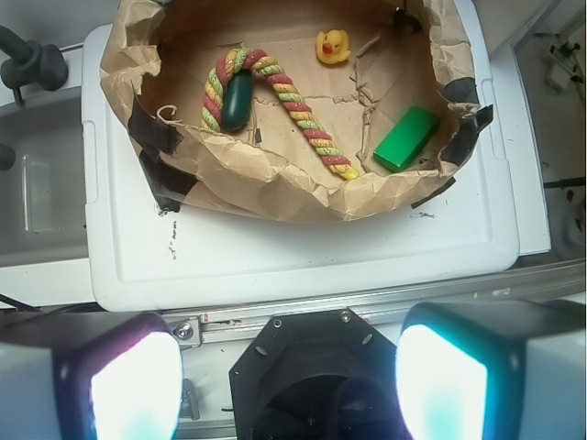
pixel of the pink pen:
Not visible
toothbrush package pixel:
Toothbrush package not found
